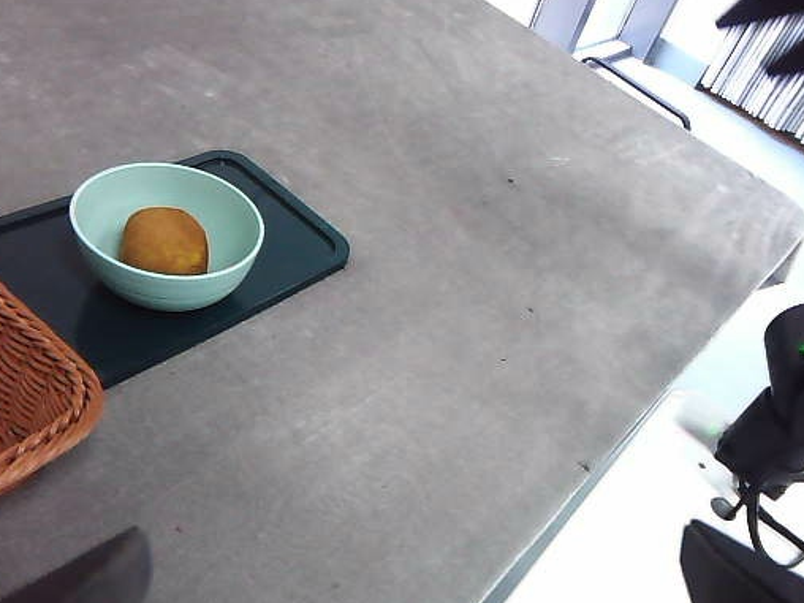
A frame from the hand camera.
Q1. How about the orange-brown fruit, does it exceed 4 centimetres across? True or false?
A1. true

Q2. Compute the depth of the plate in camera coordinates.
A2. 58.6 centimetres

